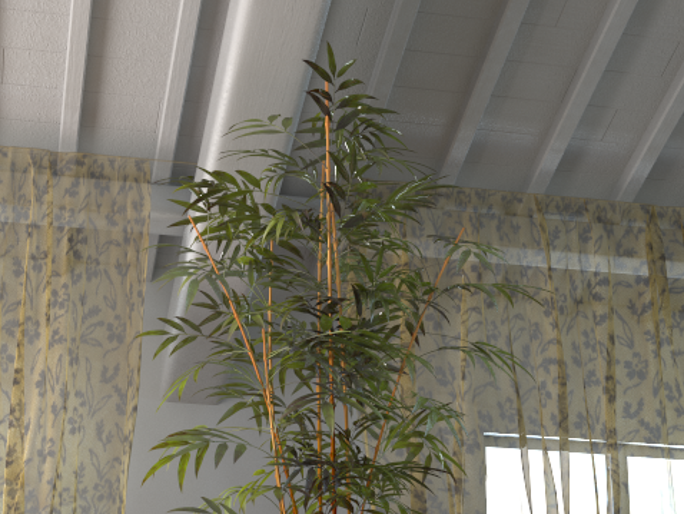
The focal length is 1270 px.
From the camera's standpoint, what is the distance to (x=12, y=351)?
40.2ft

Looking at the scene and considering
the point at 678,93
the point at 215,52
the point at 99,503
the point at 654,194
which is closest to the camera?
the point at 215,52

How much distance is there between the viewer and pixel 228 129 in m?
4.73

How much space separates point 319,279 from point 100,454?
25.9 ft

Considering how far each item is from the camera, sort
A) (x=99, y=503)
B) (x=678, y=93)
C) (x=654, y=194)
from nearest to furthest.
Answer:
(x=678, y=93) < (x=654, y=194) < (x=99, y=503)

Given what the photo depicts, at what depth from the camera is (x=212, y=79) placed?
5.29 metres

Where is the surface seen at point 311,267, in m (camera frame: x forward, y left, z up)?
(6.31, 0.15, -0.05)

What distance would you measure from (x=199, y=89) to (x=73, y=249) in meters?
6.97

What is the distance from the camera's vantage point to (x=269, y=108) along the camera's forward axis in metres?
4.66

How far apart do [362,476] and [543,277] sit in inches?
294

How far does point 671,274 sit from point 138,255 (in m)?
4.89

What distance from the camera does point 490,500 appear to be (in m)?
9.93

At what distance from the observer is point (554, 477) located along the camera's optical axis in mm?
10752

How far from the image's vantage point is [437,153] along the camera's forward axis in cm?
576

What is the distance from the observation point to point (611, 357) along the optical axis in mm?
15044

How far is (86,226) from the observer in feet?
38.9

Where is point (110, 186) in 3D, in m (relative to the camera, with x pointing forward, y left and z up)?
(12.27, 2.26, 0.68)

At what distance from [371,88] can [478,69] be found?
0.45 metres

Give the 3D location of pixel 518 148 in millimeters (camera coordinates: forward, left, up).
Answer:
(5781, -787, 491)

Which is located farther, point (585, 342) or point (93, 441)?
point (93, 441)

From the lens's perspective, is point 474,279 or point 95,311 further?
point 95,311

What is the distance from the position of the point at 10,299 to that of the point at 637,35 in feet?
27.9

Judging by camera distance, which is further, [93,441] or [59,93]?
[93,441]
